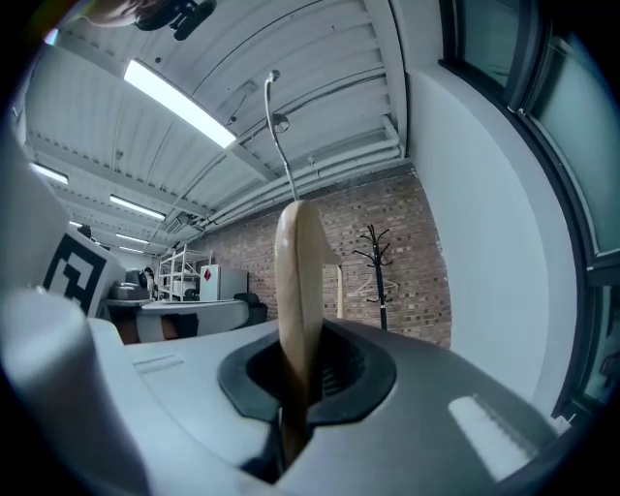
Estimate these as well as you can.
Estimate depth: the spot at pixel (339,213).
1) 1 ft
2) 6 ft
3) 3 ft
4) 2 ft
2)
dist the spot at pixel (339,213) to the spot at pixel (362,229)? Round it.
1 ft.
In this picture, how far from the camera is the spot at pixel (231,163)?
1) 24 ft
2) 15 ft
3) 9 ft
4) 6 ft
4)
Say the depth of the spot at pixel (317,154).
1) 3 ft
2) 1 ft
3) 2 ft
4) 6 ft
4)
